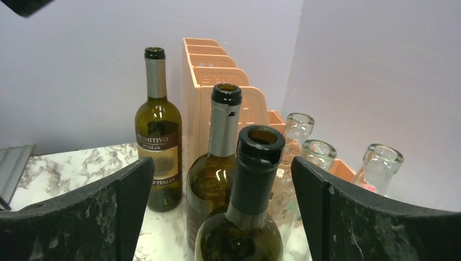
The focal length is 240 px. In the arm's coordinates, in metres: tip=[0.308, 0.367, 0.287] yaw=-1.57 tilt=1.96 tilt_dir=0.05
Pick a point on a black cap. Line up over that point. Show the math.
Black cap: pixel (226, 94)
Spot straight below the gripper: (215, 230)
Gap right in the picture ≈ -0.002 m
Gap up in the picture ≈ 0.076 m
Picture right, in the arm's axes = (cos(yaw), sin(yaw)) = (cos(-1.57), sin(-1.57)) = (0.001, -1.000)
Picture up, in the arm's axes = (-sin(yaw), cos(yaw)) = (1.000, 0.001)
Move = gap right × picture right + gap up × picture up = -0.002 × (0.001, -1.000) + 0.076 × (1.000, 0.001) = (0.076, 0.002) m
New position = tip + move = (0.308, 0.367) + (0.076, 0.002) = (0.384, 0.369) m
Distance to move = √(0.076² + 0.002²) = 0.076 m
Lined up before the move (within 0.02 m)? 0.076 ≥ 0.02, so no
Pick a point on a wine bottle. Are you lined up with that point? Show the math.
Wine bottle: pixel (157, 119)
Spot straight below the gripper: (215, 230)
Gap right in the picture ≈ -0.099 m
Gap up in the picture ≈ 0.204 m
Picture right, in the arm's axes = (cos(yaw), sin(yaw)) = (cos(-1.57), sin(-1.57)) = (0.001, -1.000)
Picture up, in the arm's axes = (-sin(yaw), cos(yaw)) = (1.000, 0.001)
Move = gap right × picture right + gap up × picture up = -0.099 × (0.001, -1.000) + 0.204 × (1.000, 0.001) = (0.204, 0.099) m
New position = tip + move = (0.308, 0.367) + (0.204, 0.099) = (0.512, 0.466) m
Distance to move = √(0.204² + 0.099²) = 0.227 m
Lined up (within 0.02 m)? 0.227 ≥ 0.02, so no
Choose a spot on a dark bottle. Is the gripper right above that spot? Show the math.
Dark bottle: pixel (209, 176)
Spot straight below the gripper: (215, 230)
Gap right in the picture ≈ -0.010 m
Gap up in the picture ≈ 0.072 m
Picture right, in the arm's axes = (cos(yaw), sin(yaw)) = (cos(-1.57), sin(-1.57)) = (0.001, -1.000)
Picture up, in the arm's axes = (-sin(yaw), cos(yaw)) = (1.000, 0.001)
Move = gap right × picture right + gap up × picture up = -0.010 × (0.001, -1.000) + 0.072 × (1.000, 0.001) = (0.072, 0.010) m
New position = tip + move = (0.308, 0.367) + (0.072, 0.010) = (0.380, 0.377) m
Distance to move = √(0.072² + 0.010²) = 0.073 m
Lined up (within 0.02 m)? 0.073 ≥ 0.02, so no
